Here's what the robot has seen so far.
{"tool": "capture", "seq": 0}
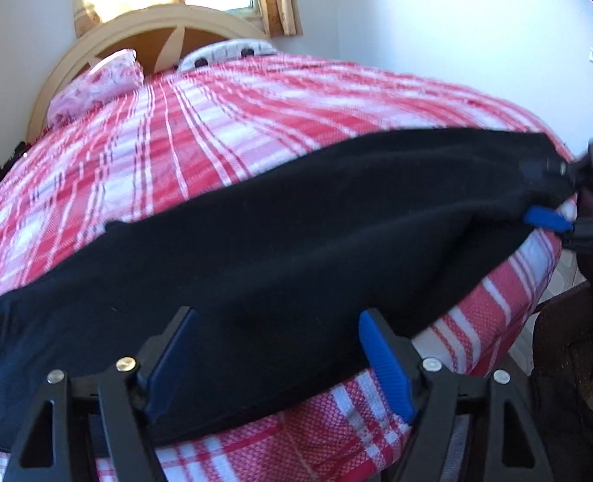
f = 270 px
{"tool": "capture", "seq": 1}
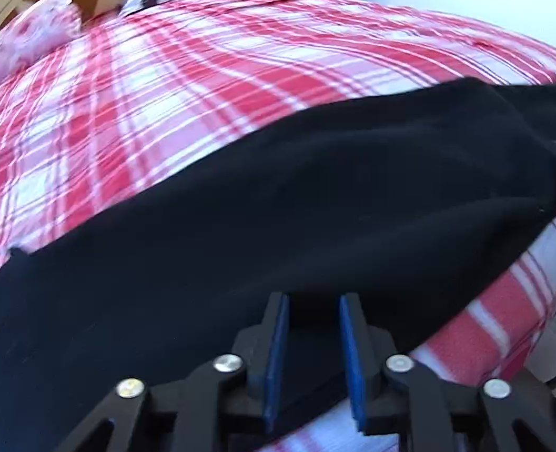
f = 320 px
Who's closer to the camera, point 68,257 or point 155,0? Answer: point 68,257
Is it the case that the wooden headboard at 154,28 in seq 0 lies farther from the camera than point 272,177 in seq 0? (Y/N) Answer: Y
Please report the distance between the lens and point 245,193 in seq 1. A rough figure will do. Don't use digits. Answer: seventeen centimetres
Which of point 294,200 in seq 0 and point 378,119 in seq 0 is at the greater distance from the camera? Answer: point 378,119 in seq 0
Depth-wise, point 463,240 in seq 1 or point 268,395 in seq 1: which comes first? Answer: point 268,395 in seq 1
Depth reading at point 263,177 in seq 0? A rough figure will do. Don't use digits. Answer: eighteen centimetres
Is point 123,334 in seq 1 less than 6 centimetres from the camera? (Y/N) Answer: N
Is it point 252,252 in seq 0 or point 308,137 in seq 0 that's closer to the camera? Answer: point 252,252 in seq 0
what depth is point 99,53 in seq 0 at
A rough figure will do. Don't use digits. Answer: ninety-eight centimetres
